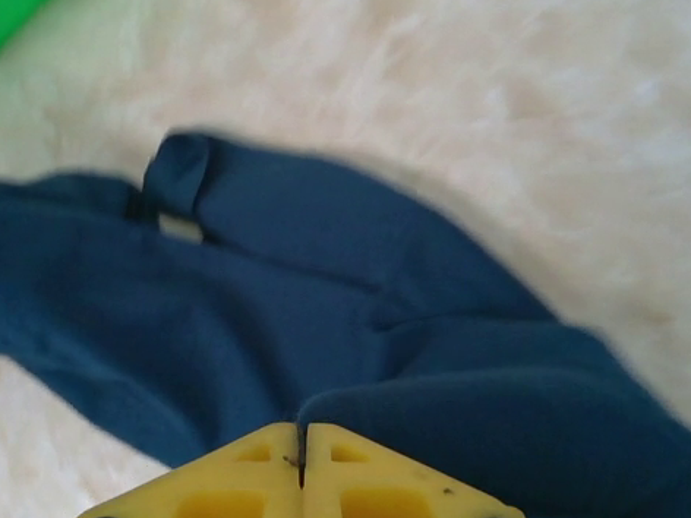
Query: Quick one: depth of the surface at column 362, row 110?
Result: 15.1 in
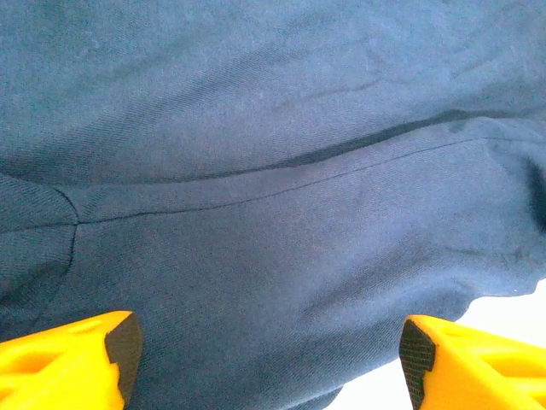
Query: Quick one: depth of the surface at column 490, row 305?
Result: 8.3 in
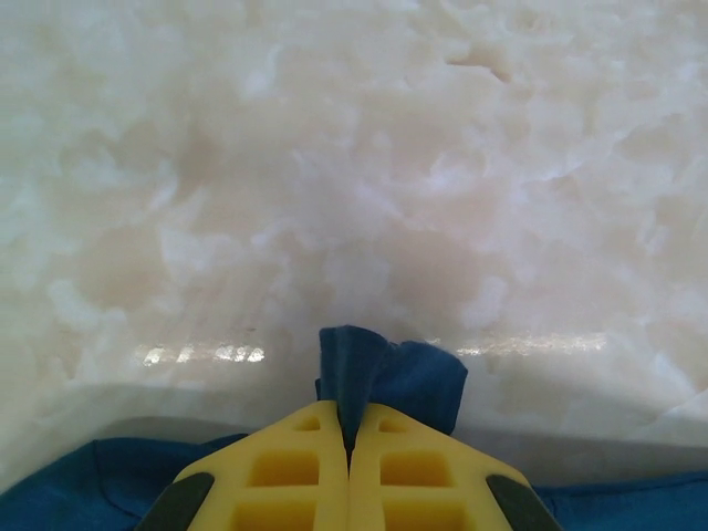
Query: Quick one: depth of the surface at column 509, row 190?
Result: 7.5 in
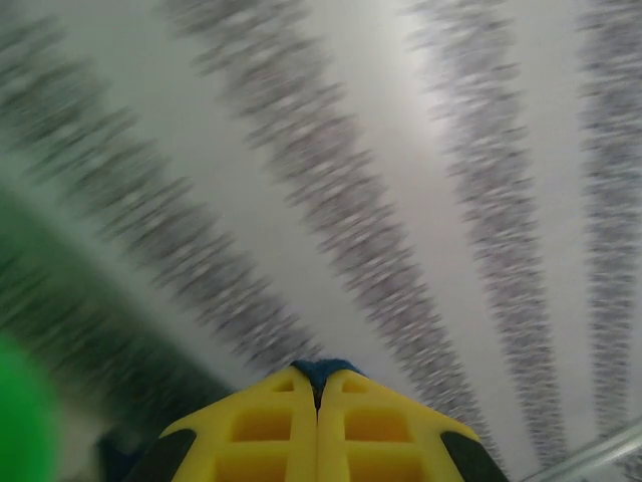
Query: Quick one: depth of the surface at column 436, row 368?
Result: 20.8 in
